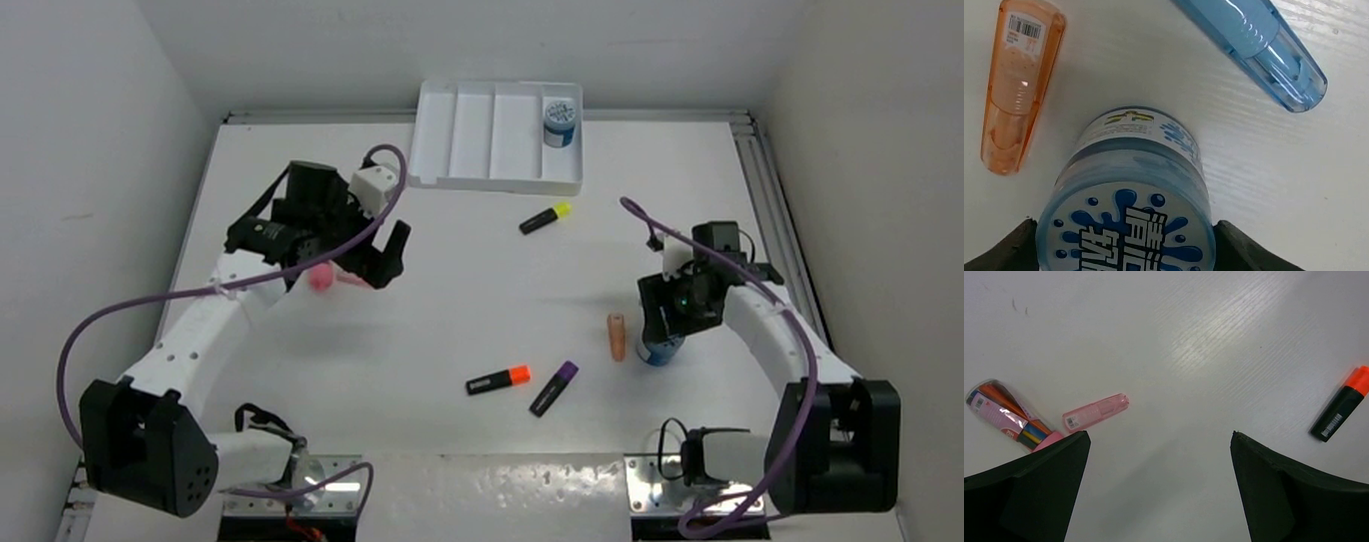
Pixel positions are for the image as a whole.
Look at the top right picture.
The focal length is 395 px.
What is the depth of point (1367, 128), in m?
0.183
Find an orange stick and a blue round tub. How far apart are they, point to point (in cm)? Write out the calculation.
Orange stick: pixel (1016, 85), depth ≈ 17.3 cm
Blue round tub: pixel (1126, 261), depth ≈ 13.9 cm
Difference across the image ≈ 8.5 cm
Depth difference = 17.3 − 13.9 = 3.4 cm
Total distance = √(difference across the image² + depth difference²) = √(8.5² + 3.4²) = 9.2 cm
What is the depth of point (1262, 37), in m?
0.157
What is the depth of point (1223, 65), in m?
0.174
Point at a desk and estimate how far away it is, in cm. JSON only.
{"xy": [1368, 206], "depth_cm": 20.1}
